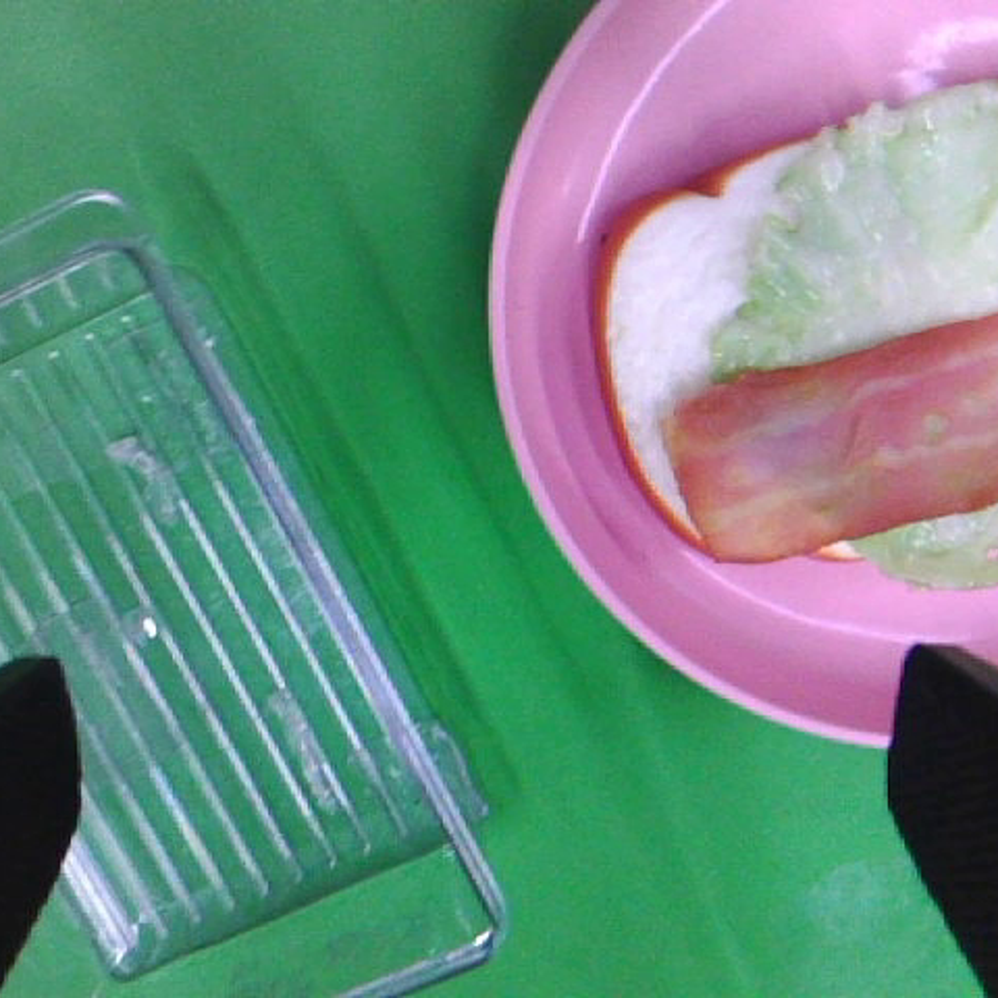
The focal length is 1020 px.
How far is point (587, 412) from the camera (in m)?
0.26
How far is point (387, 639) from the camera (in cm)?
28.1
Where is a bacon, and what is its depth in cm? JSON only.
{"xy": [957, 416], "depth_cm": 23.7}
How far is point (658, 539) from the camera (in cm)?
26.2
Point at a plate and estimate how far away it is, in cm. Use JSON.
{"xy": [666, 88], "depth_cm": 24.7}
